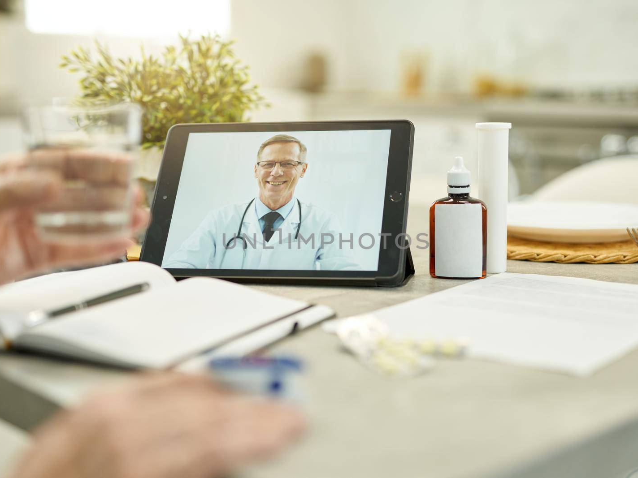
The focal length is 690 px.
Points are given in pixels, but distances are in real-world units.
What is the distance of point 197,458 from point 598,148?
3.49 m

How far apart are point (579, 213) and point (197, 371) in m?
0.91

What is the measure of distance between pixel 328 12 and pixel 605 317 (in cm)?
504

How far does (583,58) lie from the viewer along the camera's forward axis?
3.89 m

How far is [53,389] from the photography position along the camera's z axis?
20.1 inches

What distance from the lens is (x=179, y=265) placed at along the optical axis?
886 mm

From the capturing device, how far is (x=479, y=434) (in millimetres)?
422

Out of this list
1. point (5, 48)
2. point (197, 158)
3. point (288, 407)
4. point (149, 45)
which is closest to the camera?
point (288, 407)

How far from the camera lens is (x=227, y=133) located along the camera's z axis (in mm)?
960

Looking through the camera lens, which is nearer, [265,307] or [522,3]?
[265,307]

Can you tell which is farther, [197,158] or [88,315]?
[197,158]

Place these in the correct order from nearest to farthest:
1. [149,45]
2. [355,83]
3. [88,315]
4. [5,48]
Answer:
[88,315], [5,48], [149,45], [355,83]

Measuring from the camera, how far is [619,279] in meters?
0.86

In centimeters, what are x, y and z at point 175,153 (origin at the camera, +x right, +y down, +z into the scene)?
(-20, -12, 97)

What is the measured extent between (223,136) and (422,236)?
392mm

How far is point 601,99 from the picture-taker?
145 inches

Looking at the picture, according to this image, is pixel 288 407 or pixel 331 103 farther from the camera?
pixel 331 103

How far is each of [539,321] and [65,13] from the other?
4.09 metres

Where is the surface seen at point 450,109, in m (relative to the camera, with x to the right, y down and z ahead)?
(0.80, -0.79, 4.17)

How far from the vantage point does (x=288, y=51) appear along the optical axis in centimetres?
517

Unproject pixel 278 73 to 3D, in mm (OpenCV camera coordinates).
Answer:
(-301, -1235, 5147)

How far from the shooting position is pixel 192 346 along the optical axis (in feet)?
1.81

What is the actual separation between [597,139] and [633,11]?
2.50 ft
